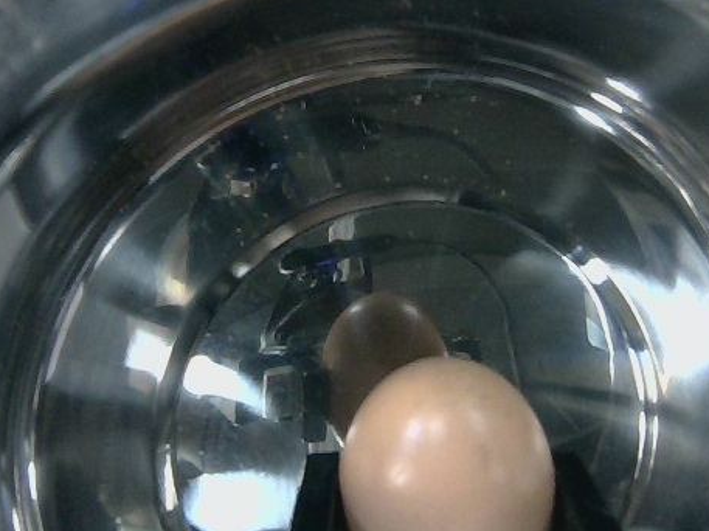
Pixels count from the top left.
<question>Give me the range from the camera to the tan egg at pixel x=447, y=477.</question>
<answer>12.4 centimetres</answer>
